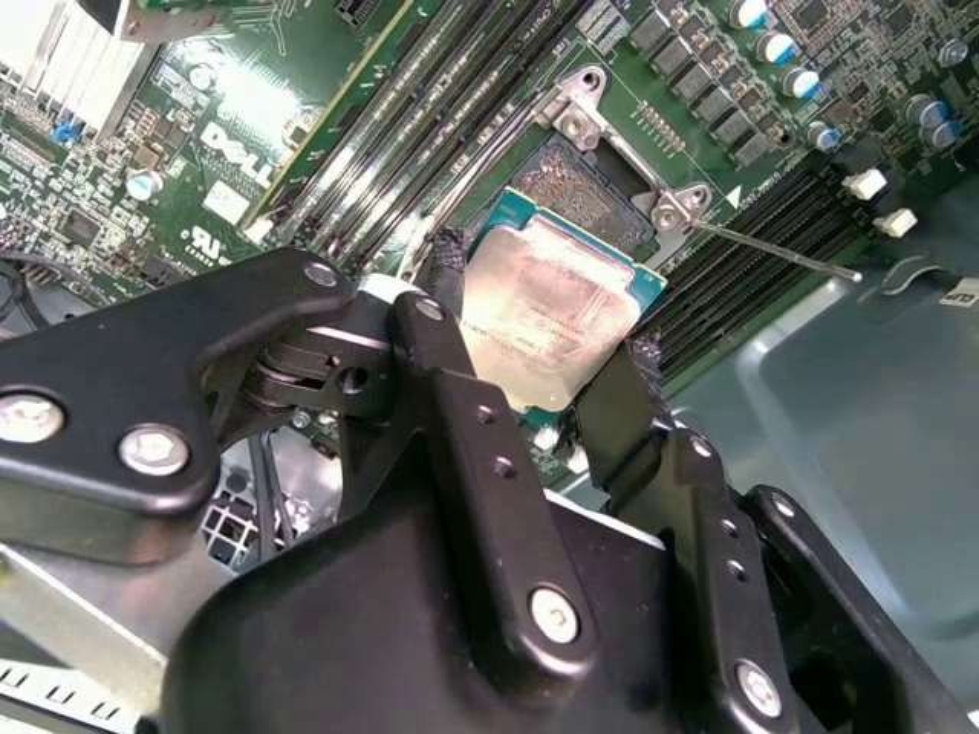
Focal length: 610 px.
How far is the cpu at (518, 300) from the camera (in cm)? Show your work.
Actual size ≈ 4.2 cm
Edge pixels: (465, 268), (610, 355)
Size in pixels = √((610 − 465)² + (355 − 268)²) = 169 px
Distance from the camera = focal length × actual size ÷ size in pixels = 610 × 4.2 ÷ 169 = 15.2 cm
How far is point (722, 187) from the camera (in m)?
0.21
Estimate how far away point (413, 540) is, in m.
0.07
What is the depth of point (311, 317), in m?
0.10
